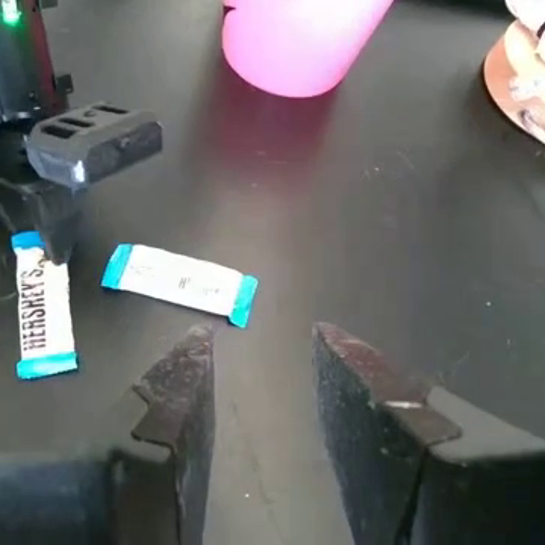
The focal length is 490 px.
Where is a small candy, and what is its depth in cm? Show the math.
Position in the image: (149, 271)
Endpoints: (109, 260), (251, 302)
Apparent size = sqrt((251 - 109)^2 + (302 - 260)^2) = 148 px
Real size ≈ 9.4 cm
Distance from the camera = focal length * real size / apparent size = 490 * 9.4 / 148 = 31.1 cm
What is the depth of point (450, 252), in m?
0.355
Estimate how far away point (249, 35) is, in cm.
36.6
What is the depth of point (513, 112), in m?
0.415
